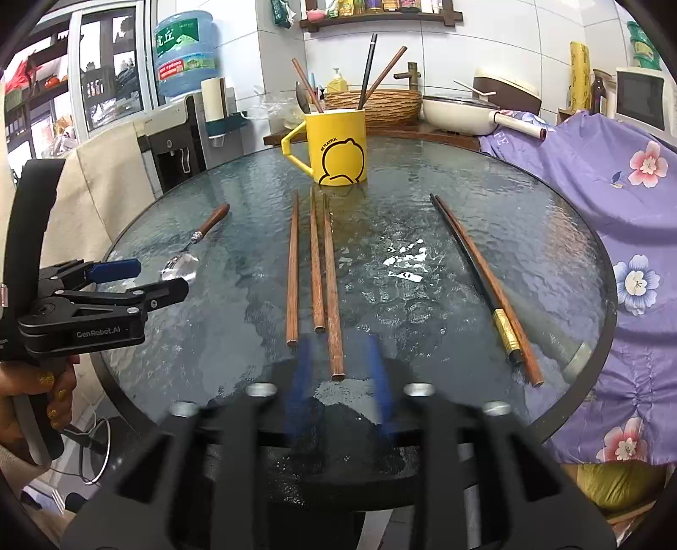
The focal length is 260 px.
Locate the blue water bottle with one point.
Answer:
(184, 46)

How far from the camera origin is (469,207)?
278 mm

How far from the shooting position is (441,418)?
6.8 cm

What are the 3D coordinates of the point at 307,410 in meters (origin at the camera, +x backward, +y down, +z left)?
(-0.117, 0.069, 0.015)

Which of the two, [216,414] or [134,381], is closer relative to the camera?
[216,414]

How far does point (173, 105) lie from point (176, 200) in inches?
24.71

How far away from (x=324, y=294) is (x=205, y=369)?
9.5 cm

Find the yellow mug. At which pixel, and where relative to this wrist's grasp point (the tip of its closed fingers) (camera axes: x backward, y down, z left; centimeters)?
(337, 145), offset (-18.6, -20.4, 0.2)

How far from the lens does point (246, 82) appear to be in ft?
2.704

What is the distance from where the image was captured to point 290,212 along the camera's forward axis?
29.8 centimetres

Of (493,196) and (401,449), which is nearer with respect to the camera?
(401,449)

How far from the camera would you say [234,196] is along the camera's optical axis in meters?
0.371

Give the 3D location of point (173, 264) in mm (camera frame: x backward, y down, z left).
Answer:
(-226, -8, 167)

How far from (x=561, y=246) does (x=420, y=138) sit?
26.15 inches

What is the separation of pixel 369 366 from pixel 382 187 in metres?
0.266

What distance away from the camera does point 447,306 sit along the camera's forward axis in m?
0.162

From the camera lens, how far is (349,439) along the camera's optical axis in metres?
0.103

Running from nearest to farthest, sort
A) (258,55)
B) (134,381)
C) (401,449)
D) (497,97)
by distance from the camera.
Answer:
(401,449)
(134,381)
(497,97)
(258,55)

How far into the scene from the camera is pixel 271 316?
17.0 cm
